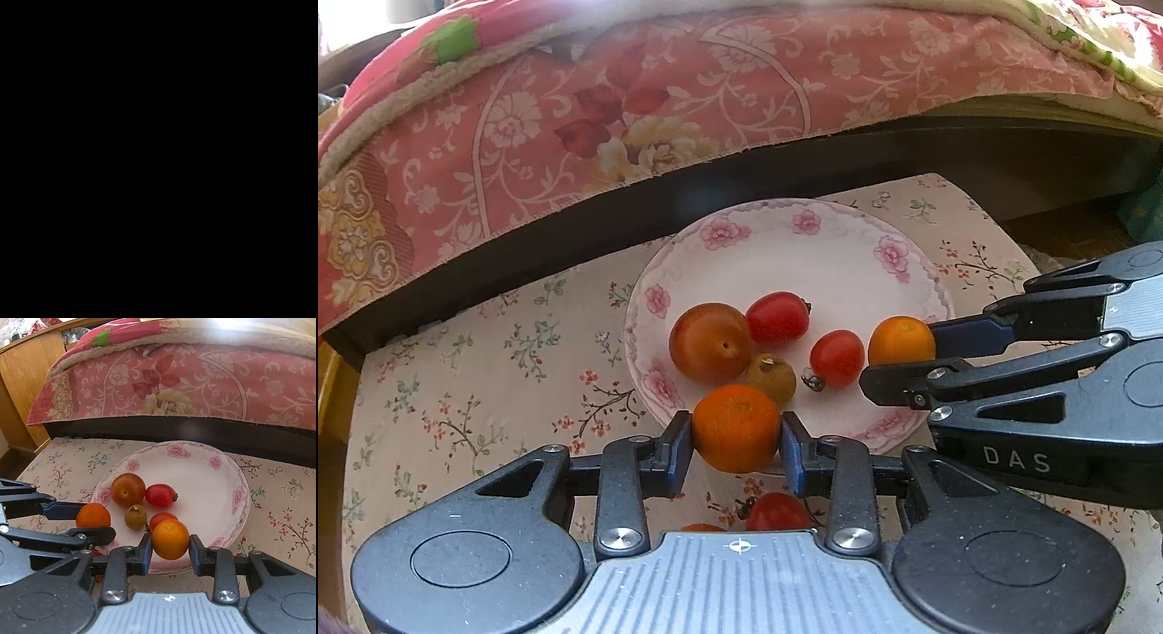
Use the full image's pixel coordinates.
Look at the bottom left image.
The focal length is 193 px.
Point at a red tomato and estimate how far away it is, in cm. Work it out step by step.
Pixel: (160, 496)
Edges: (145, 496), (177, 496)
Apparent size = 177 - 145 = 32 px
True size: about 3.7 cm
Depth = focal length * true size / apparent size = 193 * 3.7 / 32 = 22.3 cm
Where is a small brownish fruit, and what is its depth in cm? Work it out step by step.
Pixel: (136, 517)
Edges: (135, 504), (135, 530)
Apparent size = 530 - 504 = 26 px
True size: about 2.8 cm
Depth = focal length * true size / apparent size = 193 * 2.8 / 26 = 20.8 cm
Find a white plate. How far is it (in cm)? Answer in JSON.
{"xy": [219, 469], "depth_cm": 23.2}
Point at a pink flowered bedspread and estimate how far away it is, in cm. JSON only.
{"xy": [193, 382], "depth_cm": 23.3}
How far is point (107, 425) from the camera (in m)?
0.339
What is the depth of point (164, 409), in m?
0.273
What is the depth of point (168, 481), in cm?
25.2
